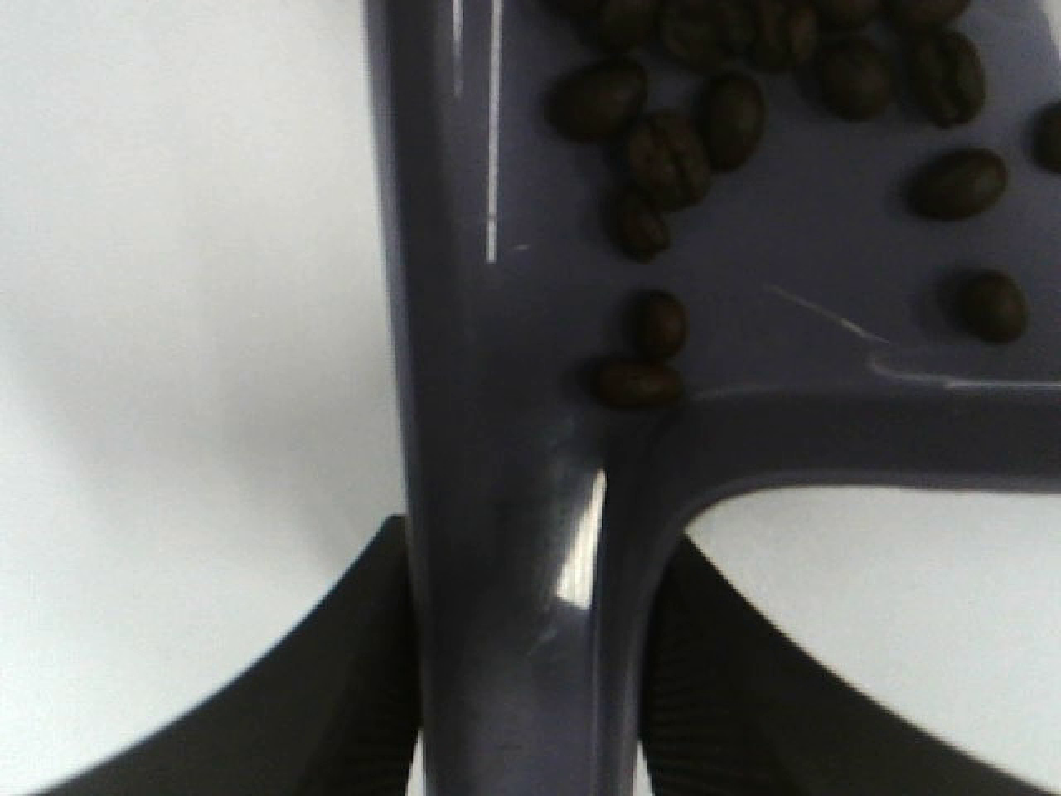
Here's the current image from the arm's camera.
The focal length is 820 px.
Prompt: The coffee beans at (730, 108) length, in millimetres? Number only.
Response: 12

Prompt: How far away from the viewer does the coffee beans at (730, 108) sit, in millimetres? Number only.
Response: 106

